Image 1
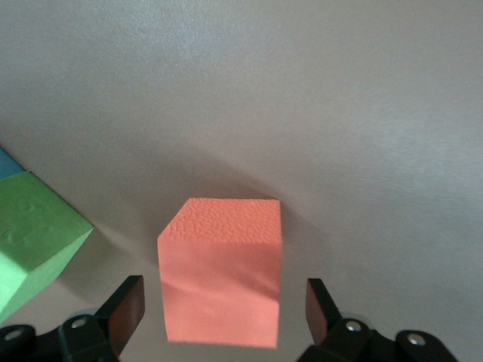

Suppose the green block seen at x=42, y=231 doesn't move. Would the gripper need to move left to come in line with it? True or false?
true
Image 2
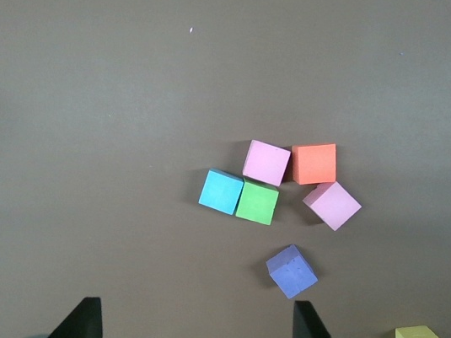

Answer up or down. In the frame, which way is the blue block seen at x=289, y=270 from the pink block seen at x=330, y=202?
down
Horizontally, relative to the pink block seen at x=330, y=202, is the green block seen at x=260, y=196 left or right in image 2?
left
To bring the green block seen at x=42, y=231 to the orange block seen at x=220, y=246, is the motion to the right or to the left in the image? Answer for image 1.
right
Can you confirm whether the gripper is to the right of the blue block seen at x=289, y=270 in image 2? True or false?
false
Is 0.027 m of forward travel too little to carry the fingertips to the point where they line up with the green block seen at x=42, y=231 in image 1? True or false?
false
